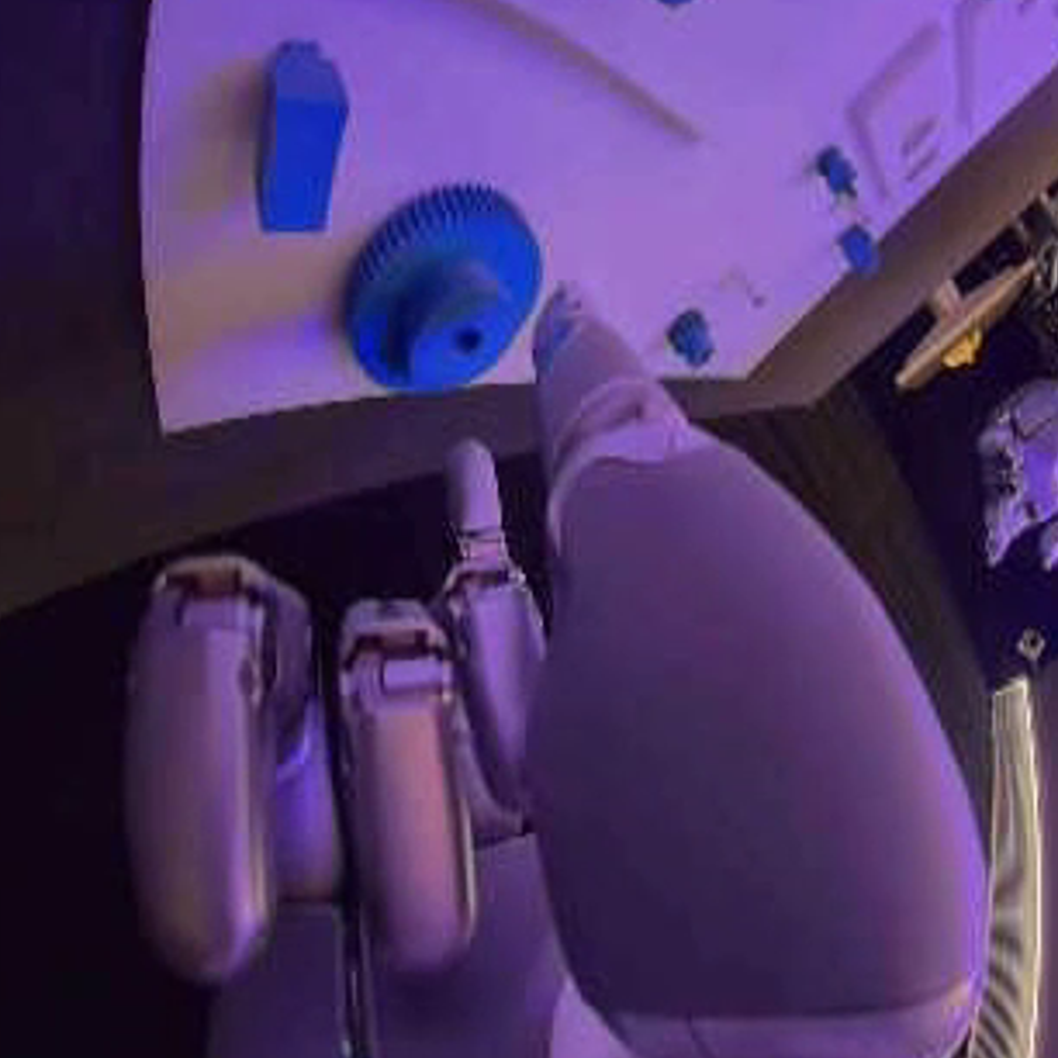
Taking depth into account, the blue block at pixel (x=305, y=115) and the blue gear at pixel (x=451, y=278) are 6.1 cm apart.
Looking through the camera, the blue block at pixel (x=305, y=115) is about 5.1 cm away.
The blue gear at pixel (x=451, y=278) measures 5.6 cm across.
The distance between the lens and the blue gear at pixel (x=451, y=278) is 11.2 cm.
